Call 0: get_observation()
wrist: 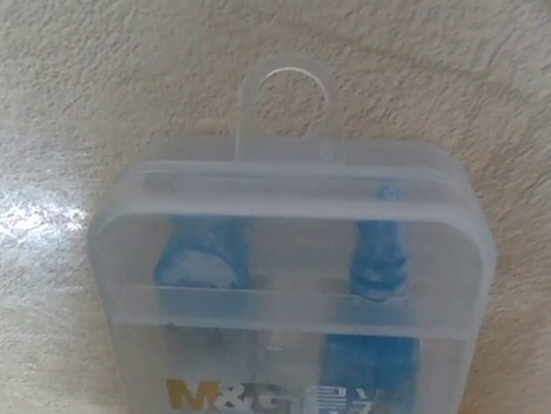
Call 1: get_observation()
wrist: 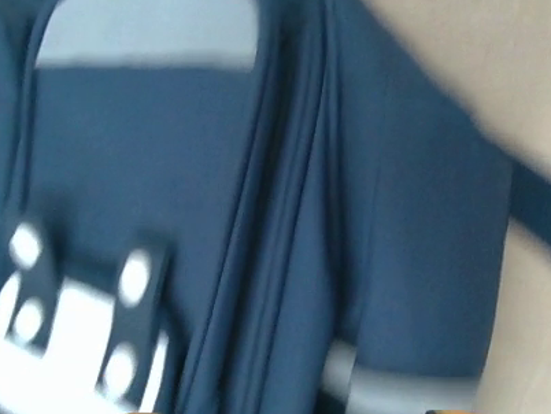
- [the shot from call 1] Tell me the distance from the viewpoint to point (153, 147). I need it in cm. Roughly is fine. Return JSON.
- {"value_cm": 19}
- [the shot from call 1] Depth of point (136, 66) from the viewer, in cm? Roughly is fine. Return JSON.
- {"value_cm": 19}
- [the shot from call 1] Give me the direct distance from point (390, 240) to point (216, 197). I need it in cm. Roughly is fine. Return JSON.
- {"value_cm": 6}
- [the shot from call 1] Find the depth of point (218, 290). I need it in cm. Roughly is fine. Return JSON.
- {"value_cm": 17}
